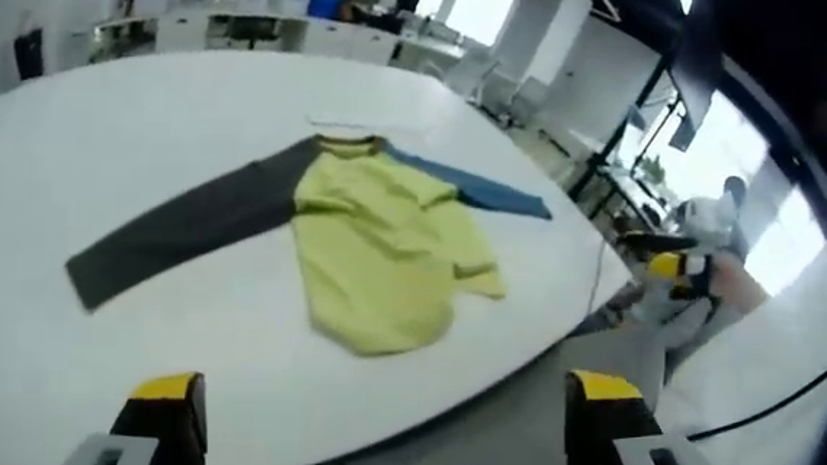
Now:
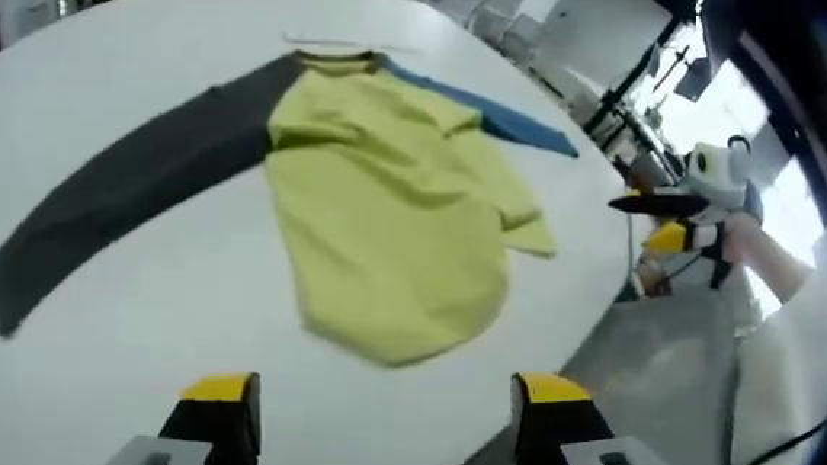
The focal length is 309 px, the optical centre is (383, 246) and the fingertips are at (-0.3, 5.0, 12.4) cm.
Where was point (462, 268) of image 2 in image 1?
[418, 302]
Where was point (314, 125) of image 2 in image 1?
[326, 199]
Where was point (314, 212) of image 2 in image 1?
[323, 259]
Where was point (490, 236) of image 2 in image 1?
[443, 281]
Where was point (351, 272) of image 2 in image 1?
[343, 298]
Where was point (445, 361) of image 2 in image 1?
[401, 358]
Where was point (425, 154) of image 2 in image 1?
[403, 222]
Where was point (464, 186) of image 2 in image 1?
[428, 246]
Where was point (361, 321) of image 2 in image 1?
[347, 328]
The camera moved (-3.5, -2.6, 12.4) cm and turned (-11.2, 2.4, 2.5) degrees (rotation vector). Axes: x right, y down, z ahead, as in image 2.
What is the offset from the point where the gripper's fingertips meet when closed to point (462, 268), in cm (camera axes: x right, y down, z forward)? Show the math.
Same point in image 1: (418, 302)
Lens distortion: small
Corrected for the turn = (418, 302) rotated by (11.2, -2.4, -2.5) degrees = (406, 240)
Disparity in x = 406 − 462 = -56 px
Pixels from centre = 406 − 383 = 23 px
Depth = (focal length × move right − pixels from centre × move ahead) / disparity = (309 × (-3.5) − 23 × 12.4) / (-56) = (-1081.5 − 285.2) / (-56) = -1366.7 / (-56) = 24.4 cm
Right of the camera ≈ 6.4 cm
Down from the camera ≈ 1.7 cm
From the fingertips = (right, down, depth) − fingertips = (6.4, 1.7, 24.4) − (-0.3, 5.0, 12.4) = (6.7, -3.3, 12.0) cm
Is that point where the fingertips would close? no
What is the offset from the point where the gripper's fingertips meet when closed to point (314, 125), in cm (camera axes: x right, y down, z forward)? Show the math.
Same point in image 1: (326, 199)
Lens distortion: too large to triangulate
Depth by eye ≈ 27.4 cm
Right of the camera ≈ -6.5 cm
Down from the camera ≈ -11.5 cm
From the fingertips = (right, down, depth) − fingertips = (-6.5, -11.5, 27.4) − (-0.3, 5.0, 12.4) = (-6.2, -16.5, 15.0) cm
Is that point where the fingertips would close? no
